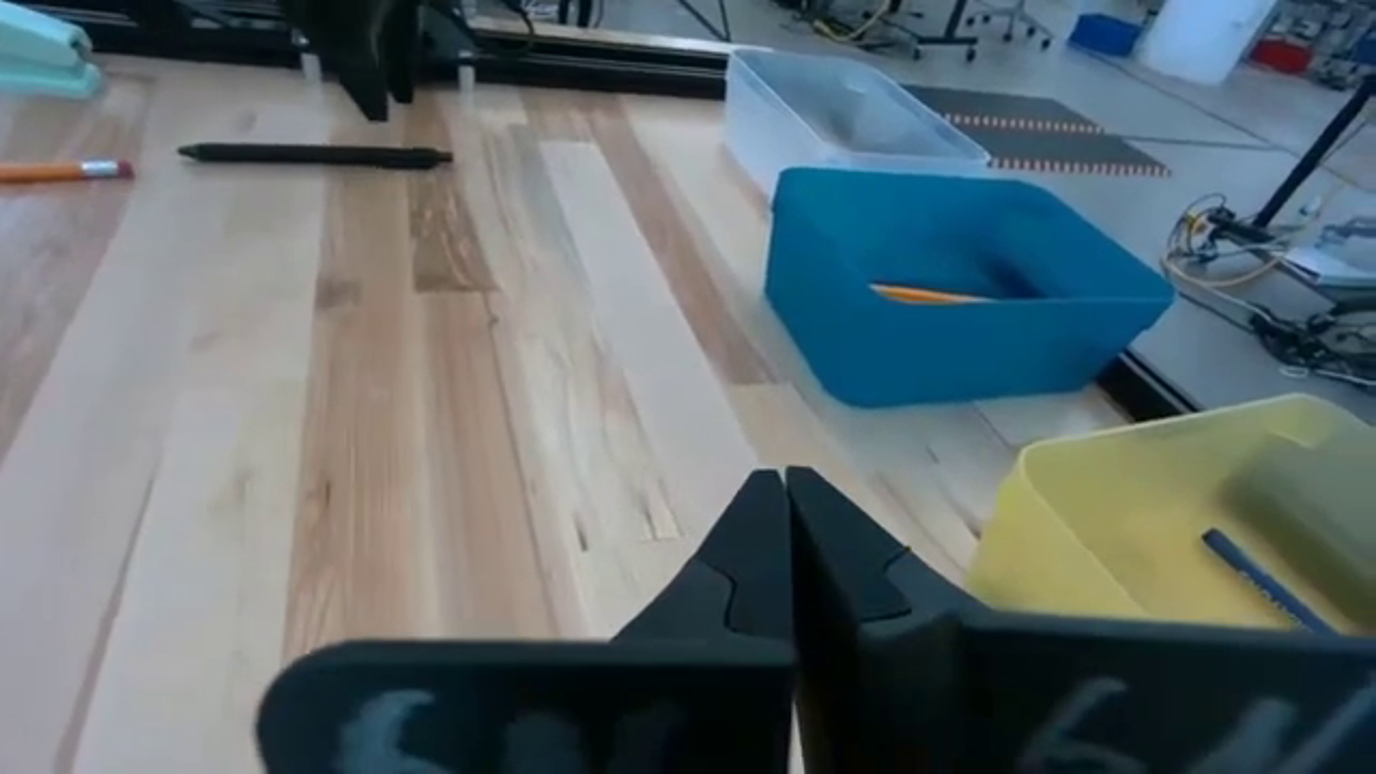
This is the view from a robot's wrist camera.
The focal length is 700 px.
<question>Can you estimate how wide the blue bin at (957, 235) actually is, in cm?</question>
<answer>19.9 centimeters</answer>
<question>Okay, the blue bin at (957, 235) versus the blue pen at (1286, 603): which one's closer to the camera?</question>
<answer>the blue pen</answer>
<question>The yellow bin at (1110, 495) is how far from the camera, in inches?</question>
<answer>11.7 inches</answer>
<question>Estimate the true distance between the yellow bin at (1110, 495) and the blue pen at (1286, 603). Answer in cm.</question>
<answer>8.0 centimeters</answer>
